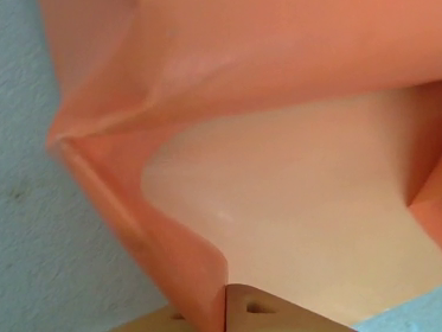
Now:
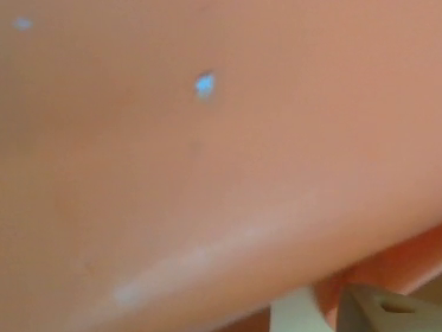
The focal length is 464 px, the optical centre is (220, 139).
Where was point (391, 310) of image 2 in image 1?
on the gripper
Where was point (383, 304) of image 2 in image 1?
on the gripper
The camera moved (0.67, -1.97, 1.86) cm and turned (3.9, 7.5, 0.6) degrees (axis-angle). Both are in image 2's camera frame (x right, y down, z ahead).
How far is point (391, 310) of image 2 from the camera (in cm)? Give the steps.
Match in image 1: it moves with the camera, so can't triangulate
Depth ≈ 8.1 cm
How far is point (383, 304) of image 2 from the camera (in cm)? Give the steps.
Match in image 1: it moves with the camera, so can't triangulate
Depth ≈ 8.2 cm
